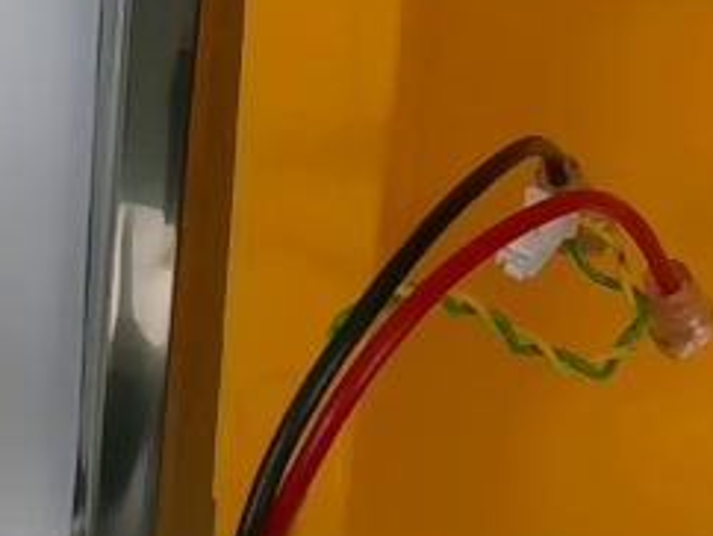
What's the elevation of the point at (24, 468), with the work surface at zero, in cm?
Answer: 0.0 cm
